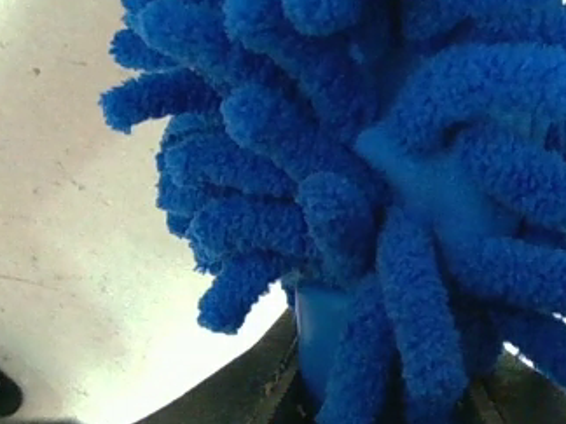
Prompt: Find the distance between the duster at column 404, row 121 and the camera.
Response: 8.7 cm

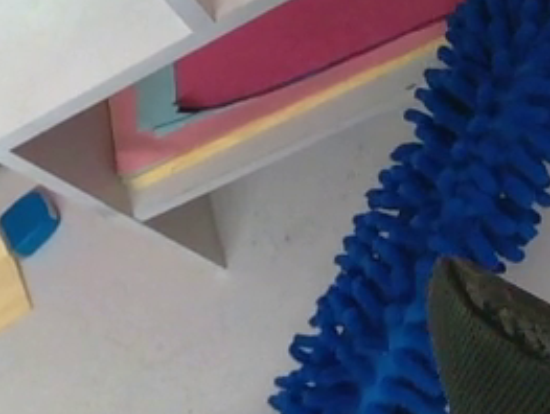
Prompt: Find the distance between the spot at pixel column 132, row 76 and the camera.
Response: 38.1 cm

